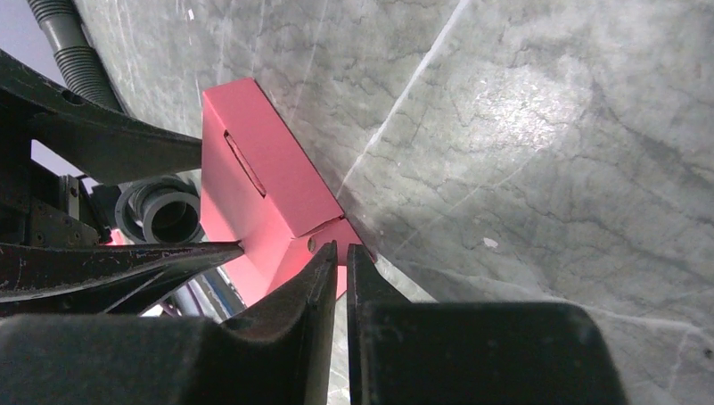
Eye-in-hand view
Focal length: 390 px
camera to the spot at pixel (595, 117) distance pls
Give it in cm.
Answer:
It's roughly 8cm from the lens.
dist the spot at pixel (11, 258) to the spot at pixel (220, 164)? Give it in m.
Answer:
Around 0.09m.
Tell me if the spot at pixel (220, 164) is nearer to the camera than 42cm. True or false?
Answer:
true
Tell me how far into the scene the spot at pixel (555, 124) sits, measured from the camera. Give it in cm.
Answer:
The depth is 8cm.
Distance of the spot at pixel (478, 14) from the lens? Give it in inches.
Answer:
3in from the camera.
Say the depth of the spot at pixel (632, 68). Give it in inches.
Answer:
Somewhere near 3in.
